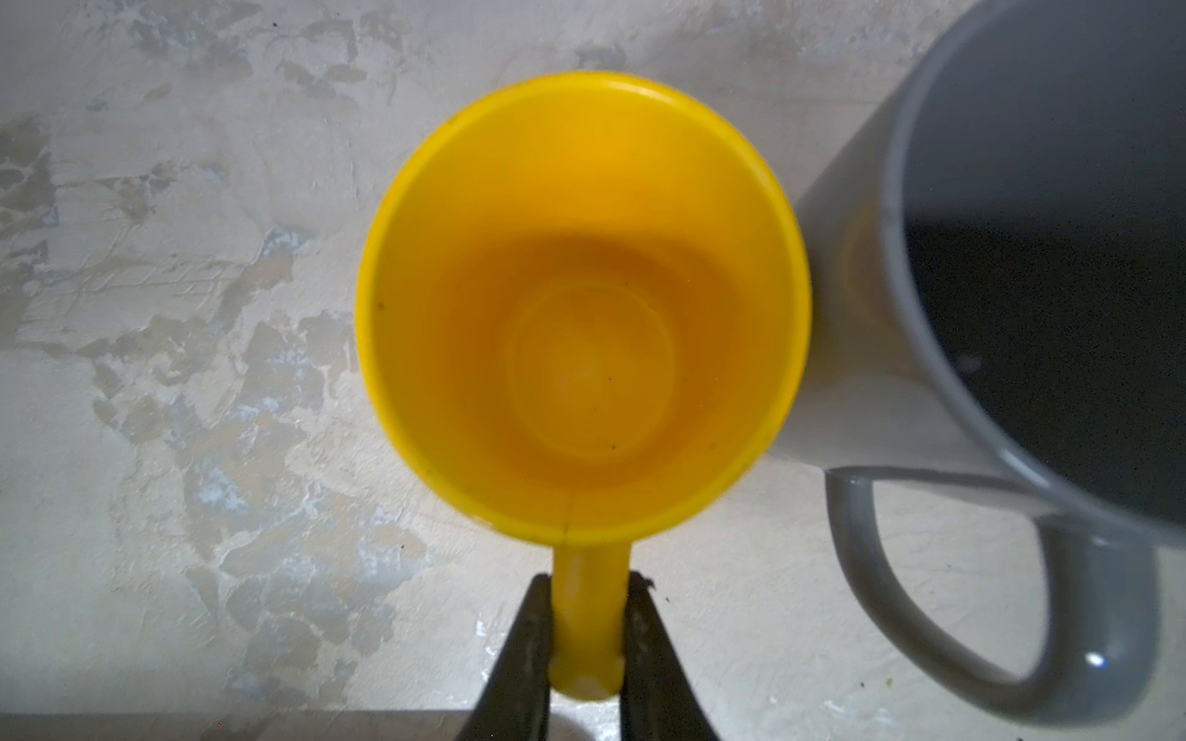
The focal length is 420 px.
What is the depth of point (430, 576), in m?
0.16
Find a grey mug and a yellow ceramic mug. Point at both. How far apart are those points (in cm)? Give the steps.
Grey mug: at (994, 214), depth ≈ 10.5 cm
Yellow ceramic mug: at (611, 186), depth ≈ 10.1 cm
Offset across the image ≈ 9.7 cm
Depth offset = 10.5 − 10.1 = 0.4 cm
Total distance = √(offset across the image² + depth offset²) = √(9.7² + 0.4²) = 9.7 cm
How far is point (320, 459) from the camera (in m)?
0.17
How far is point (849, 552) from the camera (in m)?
0.12
